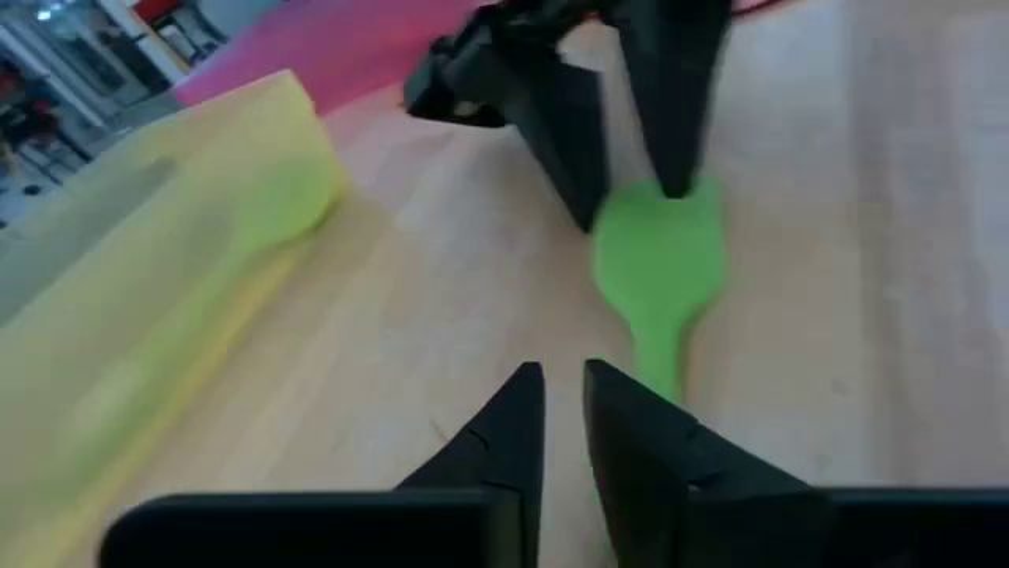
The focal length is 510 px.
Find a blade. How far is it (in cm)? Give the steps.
Position in the image: (662, 254)
Edges: (602, 295), (719, 288)
Size in the image = √((719 − 602)² + (295 − 288)²) = 117 px
True size ≈ 3.0 cm
Depth = focal length × true size / size in the image = 510 × 3.0 / 117 = 13.1 cm
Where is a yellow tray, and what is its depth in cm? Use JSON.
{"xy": [175, 269], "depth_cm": 21.5}
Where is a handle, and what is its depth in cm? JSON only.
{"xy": [661, 351], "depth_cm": 12.0}
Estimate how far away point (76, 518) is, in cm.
19.0
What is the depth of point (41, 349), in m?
0.181
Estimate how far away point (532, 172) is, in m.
0.209
